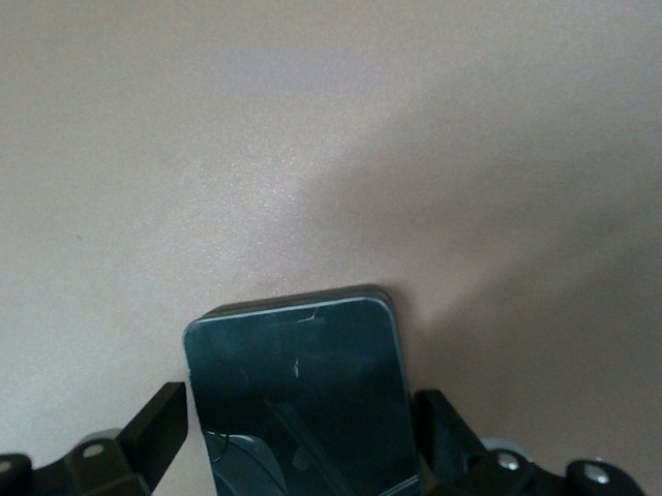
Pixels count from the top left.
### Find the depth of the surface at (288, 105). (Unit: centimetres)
14.0

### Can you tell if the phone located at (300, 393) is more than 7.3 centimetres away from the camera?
yes

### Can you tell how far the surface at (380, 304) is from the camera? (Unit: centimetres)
12.6

